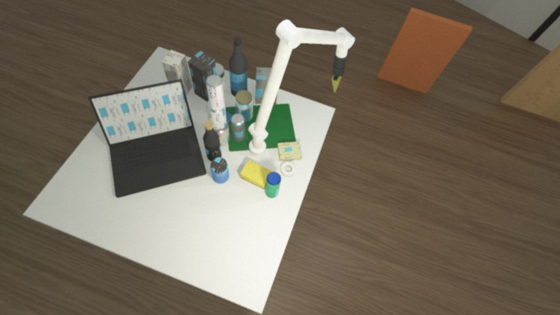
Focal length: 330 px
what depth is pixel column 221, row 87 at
Pixel column 221, row 87 sits about 1.08 metres away.
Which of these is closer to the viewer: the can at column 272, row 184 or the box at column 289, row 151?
Pretty sure it's the can.
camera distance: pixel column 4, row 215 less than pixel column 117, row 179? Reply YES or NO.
NO
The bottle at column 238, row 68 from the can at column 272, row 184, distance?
~0.51 metres
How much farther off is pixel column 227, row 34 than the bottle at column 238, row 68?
by 1.40 metres
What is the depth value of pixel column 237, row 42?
About 1.24 metres from the camera.
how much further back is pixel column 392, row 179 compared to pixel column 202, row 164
About 0.91 metres further away.
